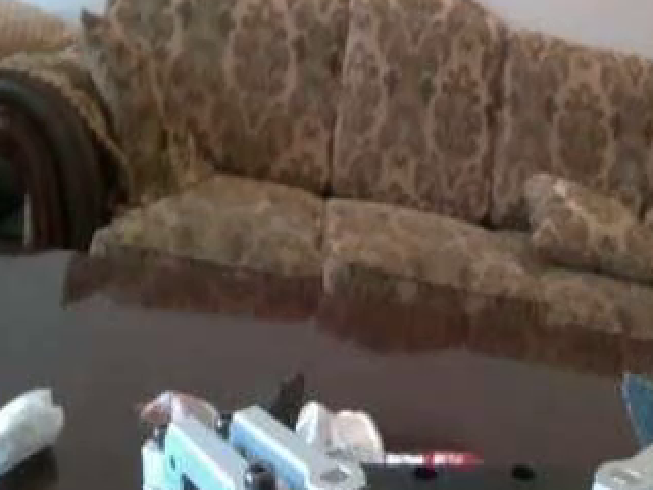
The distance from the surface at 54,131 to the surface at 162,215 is 0.27 m.
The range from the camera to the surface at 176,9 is 2.07 m.
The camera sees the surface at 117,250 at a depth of 1.56 m.
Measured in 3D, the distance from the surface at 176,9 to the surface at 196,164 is 0.40 m.
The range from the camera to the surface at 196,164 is 1.94 m.
